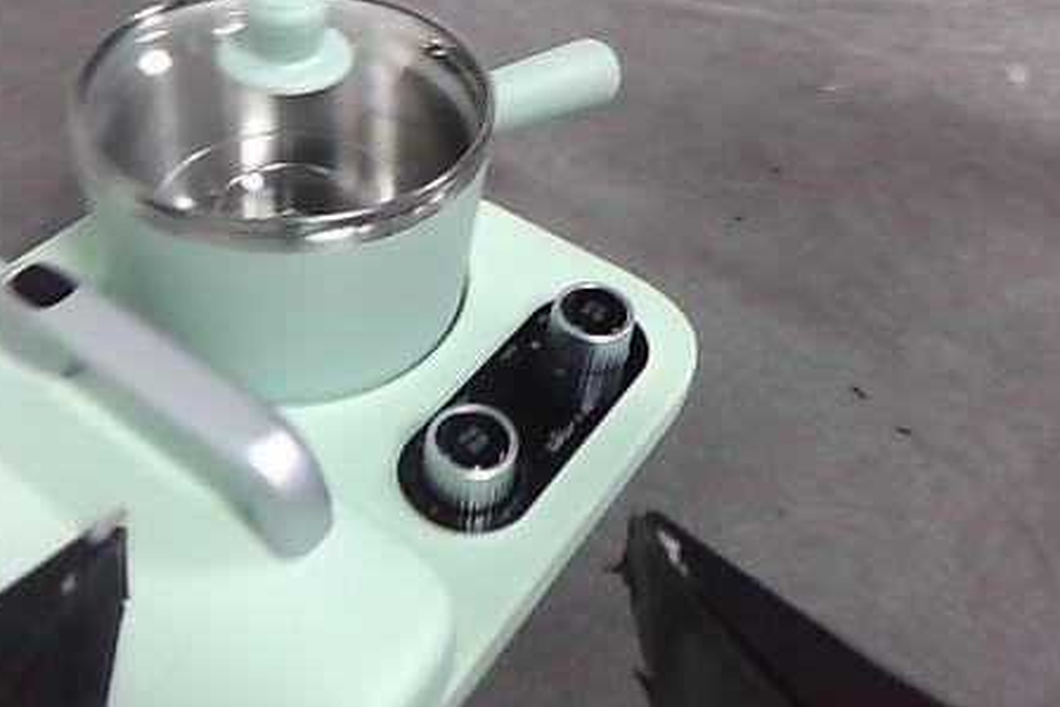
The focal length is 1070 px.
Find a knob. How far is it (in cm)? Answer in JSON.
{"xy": [469, 440], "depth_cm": 38.0}
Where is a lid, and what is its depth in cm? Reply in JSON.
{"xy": [233, 79], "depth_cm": 38.3}
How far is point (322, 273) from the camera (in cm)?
36.2
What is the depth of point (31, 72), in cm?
65.8
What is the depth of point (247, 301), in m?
0.371
